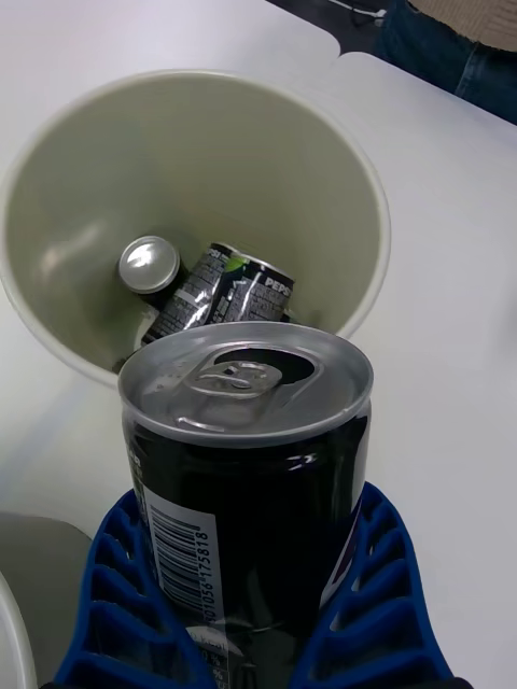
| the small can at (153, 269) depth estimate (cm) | 34.5 |
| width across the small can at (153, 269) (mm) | 51 |
